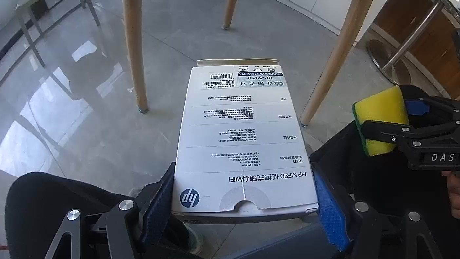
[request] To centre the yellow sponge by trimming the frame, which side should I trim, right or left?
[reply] left
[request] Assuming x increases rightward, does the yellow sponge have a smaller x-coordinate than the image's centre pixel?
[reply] no
